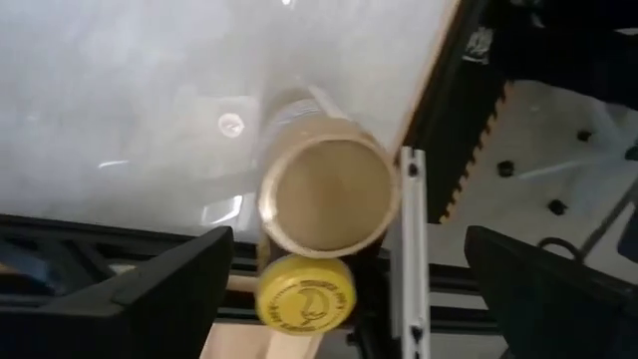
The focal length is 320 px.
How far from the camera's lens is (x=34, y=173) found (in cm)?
21.1

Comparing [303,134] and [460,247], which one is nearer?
[303,134]

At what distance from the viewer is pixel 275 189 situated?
0.409 feet

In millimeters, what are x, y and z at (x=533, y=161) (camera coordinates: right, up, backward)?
(870, 89, -1313)

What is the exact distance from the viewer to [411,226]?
235 mm

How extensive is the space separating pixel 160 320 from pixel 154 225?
20.1cm

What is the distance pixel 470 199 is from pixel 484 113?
1.234 ft

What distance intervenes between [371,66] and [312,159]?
0.12m

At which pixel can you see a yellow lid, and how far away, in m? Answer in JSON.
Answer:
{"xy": [306, 293], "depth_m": 0.152}

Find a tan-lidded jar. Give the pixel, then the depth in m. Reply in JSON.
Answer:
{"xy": [324, 194], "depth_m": 0.129}

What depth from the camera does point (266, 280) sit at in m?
0.15

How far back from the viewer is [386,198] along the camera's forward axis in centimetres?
13.5

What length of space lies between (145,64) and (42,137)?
8.2cm

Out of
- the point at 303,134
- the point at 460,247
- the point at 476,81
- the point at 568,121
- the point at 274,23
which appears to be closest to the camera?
the point at 303,134

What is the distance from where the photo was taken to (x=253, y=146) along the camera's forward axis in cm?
23.0

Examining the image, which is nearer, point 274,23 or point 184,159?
point 274,23

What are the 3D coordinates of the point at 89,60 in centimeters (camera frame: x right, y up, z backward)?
(-13.6, 7.2, -18.7)

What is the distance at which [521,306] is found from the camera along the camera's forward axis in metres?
0.08

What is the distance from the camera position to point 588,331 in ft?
0.21
